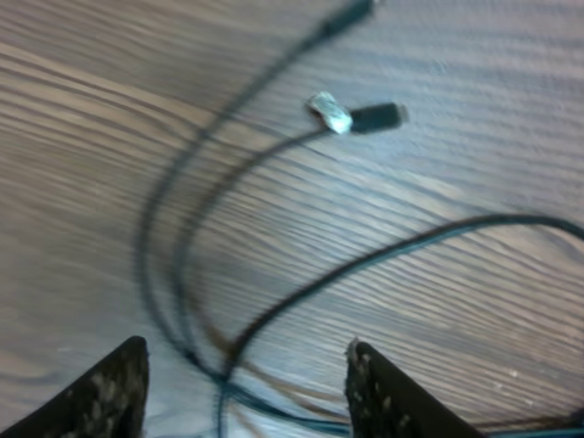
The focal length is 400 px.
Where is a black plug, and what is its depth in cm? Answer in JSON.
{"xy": [380, 117], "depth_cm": 19.6}
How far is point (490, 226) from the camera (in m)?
0.203
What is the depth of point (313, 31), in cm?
19.0
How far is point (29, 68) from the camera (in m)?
0.196
